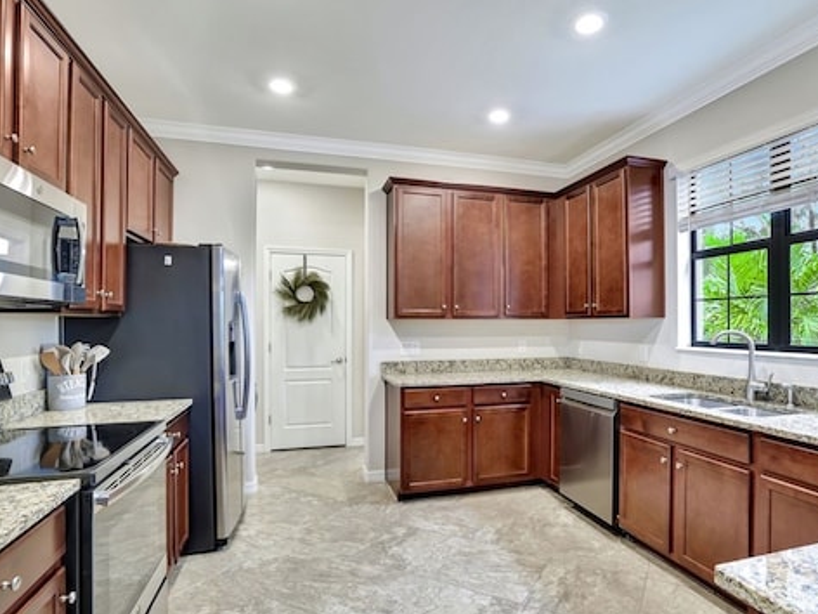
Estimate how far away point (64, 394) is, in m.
2.482
